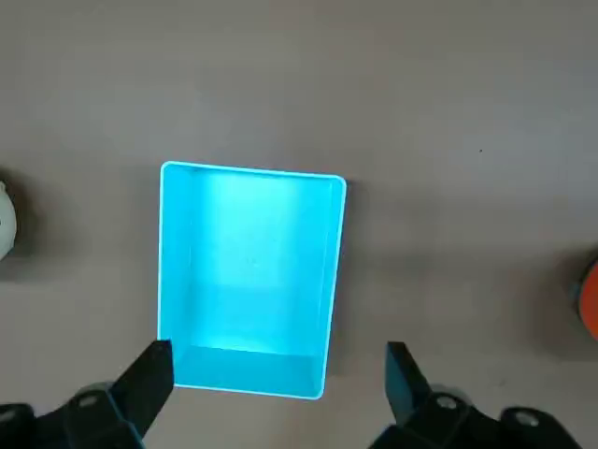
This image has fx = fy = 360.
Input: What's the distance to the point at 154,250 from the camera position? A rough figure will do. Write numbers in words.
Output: Fifty-nine centimetres
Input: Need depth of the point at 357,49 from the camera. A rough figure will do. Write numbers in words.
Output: Fifty-three centimetres
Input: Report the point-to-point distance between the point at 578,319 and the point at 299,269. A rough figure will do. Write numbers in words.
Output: Forty-seven centimetres
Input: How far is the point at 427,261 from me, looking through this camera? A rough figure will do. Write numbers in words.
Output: Fifty-nine centimetres
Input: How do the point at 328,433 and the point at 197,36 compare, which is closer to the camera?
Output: The point at 197,36
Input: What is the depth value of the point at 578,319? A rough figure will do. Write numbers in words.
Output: Sixty centimetres
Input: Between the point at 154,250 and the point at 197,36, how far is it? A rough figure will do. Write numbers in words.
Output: Thirty-four centimetres
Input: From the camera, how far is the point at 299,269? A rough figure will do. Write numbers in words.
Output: Fifty-nine centimetres
